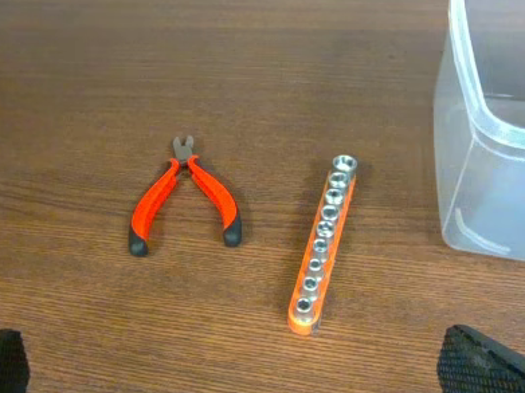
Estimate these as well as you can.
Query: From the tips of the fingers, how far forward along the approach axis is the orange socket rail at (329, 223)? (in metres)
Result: 0.16
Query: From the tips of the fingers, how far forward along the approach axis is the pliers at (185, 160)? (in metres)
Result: 0.23
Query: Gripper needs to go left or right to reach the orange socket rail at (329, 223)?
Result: right
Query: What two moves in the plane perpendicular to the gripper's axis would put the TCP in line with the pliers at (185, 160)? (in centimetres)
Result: left: 4, down: 4
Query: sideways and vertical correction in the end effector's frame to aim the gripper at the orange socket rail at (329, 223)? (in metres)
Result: right: 0.06, down: 0.06
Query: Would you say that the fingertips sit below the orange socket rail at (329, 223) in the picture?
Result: yes
